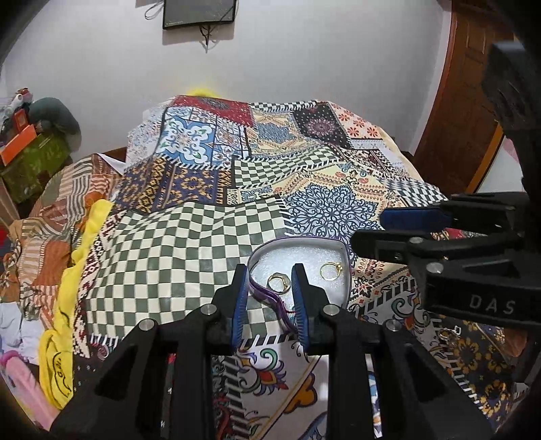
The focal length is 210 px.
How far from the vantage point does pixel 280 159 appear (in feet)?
1.421

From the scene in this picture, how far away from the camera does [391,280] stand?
0.579ft

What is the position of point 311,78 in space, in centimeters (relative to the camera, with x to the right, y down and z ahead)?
(27.0, -94.0, 115.1)

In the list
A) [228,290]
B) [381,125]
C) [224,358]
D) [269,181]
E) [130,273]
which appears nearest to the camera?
[228,290]

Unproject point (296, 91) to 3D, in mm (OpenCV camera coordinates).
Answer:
(168, -851, 1206)

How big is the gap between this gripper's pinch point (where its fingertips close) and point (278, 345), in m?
0.087

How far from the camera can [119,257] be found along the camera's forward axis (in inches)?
7.57

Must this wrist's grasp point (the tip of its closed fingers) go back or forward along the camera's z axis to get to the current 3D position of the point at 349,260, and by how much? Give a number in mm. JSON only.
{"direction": "forward", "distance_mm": 58}

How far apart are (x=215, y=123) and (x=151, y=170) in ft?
0.681

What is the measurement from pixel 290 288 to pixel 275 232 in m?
0.080

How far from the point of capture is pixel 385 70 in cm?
115.0

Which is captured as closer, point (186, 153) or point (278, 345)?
point (278, 345)

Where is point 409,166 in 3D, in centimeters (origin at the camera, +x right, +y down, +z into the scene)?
(41.8, -15.8, 51.5)

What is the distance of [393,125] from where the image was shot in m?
1.572

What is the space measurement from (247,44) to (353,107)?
931mm

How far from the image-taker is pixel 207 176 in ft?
1.197

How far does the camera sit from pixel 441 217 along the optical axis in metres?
0.107

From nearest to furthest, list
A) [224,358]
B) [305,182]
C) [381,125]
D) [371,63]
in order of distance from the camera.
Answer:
[224,358], [305,182], [371,63], [381,125]

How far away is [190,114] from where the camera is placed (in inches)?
16.68

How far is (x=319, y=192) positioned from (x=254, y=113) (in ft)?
1.498

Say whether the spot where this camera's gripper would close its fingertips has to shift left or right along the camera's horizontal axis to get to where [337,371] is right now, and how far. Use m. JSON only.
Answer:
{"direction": "right", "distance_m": 0.021}

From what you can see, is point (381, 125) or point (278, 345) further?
point (381, 125)

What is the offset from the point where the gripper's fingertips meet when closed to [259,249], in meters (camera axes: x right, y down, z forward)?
(-0.011, -0.004, 0.068)

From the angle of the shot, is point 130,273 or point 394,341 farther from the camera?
point 130,273

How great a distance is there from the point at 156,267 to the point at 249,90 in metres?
1.272

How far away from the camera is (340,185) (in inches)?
11.88

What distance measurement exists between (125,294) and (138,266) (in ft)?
0.114
